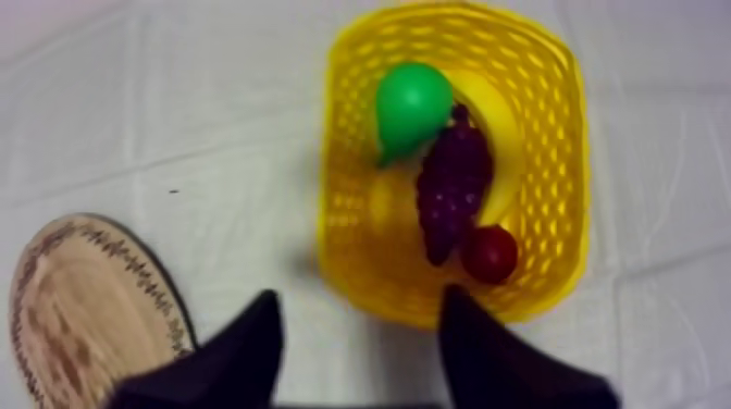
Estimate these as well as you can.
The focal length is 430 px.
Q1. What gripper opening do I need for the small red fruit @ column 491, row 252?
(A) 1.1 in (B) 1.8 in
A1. B

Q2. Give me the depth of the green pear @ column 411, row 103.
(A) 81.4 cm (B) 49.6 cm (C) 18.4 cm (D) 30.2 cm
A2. D

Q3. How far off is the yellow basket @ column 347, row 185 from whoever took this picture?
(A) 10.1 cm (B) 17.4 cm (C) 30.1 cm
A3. C

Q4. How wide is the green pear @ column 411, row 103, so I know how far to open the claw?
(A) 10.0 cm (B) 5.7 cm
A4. B

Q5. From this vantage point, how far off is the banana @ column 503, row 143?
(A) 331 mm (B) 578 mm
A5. A

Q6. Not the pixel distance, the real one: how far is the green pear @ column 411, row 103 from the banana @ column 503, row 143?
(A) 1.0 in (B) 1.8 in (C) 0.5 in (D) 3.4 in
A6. D

